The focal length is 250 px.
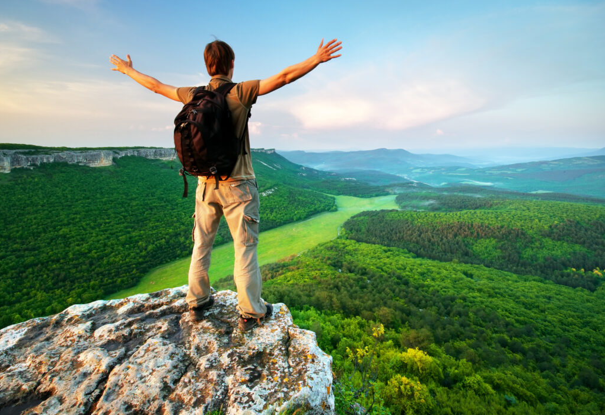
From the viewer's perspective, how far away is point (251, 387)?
293cm

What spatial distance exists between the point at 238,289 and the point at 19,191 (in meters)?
45.0

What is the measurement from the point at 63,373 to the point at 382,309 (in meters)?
18.7

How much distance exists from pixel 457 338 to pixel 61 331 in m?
22.5

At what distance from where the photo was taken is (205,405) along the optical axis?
2705mm

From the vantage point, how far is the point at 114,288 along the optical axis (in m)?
25.0

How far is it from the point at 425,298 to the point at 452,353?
9.16 metres

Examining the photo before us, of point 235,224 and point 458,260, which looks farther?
point 458,260

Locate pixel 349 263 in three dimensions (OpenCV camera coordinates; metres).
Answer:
(6.19, 7.48, 32.96)

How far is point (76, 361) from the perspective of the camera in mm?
3146

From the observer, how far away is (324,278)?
24.2 m

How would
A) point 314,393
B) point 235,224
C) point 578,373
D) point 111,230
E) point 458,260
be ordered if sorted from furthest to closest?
point 458,260 > point 111,230 > point 578,373 > point 235,224 > point 314,393

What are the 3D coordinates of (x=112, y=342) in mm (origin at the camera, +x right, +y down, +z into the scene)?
(-2703, 1933, 3523)

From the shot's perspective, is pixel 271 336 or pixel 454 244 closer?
pixel 271 336

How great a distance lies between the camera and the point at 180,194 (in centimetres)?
5490

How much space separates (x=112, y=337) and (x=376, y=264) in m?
33.3

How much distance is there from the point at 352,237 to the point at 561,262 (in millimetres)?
38875

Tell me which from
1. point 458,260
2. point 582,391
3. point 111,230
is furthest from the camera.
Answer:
point 458,260

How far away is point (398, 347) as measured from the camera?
49.0ft

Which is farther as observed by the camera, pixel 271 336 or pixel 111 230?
pixel 111 230

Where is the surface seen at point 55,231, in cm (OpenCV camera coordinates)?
(-2886, 282, 2887)

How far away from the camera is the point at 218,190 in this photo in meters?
3.41

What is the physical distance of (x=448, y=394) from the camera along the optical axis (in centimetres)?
1044
